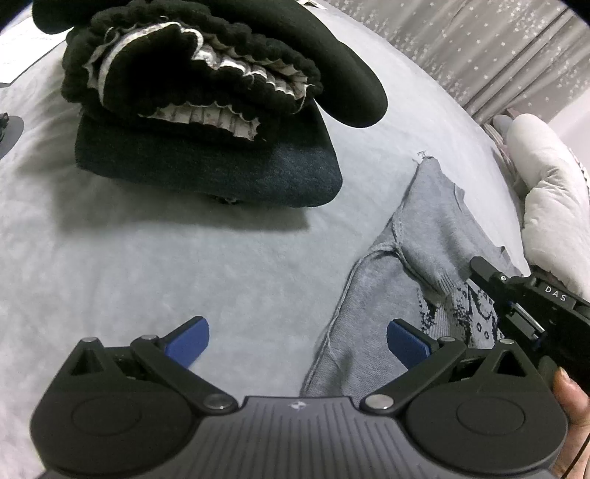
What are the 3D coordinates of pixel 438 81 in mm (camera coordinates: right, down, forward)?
(1124, -1386, 1661)

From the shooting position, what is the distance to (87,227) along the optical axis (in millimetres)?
134

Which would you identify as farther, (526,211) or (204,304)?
(526,211)

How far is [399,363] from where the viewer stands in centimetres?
19.3

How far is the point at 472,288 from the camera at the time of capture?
297 mm

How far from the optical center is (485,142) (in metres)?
0.886

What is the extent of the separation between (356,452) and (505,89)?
2.518 metres

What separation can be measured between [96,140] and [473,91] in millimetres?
2447

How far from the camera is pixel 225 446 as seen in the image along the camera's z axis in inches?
1.64

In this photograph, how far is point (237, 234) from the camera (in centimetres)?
18.4

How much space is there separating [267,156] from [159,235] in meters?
0.083

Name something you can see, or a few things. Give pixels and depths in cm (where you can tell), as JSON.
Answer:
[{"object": "folded sleeve", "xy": [431, 206], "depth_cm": 30.5}, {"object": "pale grey bed", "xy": [128, 266], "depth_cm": 14.0}, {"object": "white pillow", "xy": [549, 192]}, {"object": "grey sweater", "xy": [423, 235], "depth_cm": 26.8}, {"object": "star-patterned curtain", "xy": [479, 48]}]

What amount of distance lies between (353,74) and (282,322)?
15.9 cm

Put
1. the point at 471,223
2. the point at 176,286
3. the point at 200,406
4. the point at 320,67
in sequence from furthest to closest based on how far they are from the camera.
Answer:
the point at 471,223
the point at 176,286
the point at 320,67
the point at 200,406

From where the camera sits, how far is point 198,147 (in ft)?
0.434

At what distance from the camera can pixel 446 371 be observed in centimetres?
7.2

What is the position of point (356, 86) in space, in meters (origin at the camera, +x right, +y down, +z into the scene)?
(0.035, -0.100, 0.138)

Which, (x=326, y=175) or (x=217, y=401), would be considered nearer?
(x=217, y=401)
